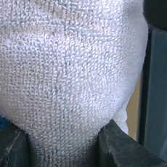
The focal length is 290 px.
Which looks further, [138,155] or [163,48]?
[163,48]

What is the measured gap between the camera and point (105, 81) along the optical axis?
0.104 meters

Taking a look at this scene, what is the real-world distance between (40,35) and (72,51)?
0.012 m

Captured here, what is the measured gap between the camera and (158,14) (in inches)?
3.57

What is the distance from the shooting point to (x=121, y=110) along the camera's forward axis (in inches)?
4.97

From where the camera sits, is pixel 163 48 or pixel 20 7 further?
pixel 163 48

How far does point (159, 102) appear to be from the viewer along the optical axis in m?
0.322

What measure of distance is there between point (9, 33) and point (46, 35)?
0.042 ft

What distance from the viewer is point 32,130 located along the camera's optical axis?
0.106 meters

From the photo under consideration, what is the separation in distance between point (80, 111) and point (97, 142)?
15mm

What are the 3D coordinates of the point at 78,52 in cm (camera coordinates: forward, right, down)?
(9.7, -0.2, -1.1)

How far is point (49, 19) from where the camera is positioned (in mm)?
95

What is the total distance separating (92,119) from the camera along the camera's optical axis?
0.104 m

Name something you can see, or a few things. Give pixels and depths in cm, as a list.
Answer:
- towel (50,27): 9.5 cm

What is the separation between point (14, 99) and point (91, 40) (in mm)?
35

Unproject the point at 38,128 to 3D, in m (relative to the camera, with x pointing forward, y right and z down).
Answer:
(0.103, -0.017, 0.017)

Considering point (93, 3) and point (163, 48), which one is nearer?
point (93, 3)

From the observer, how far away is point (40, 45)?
9.5cm
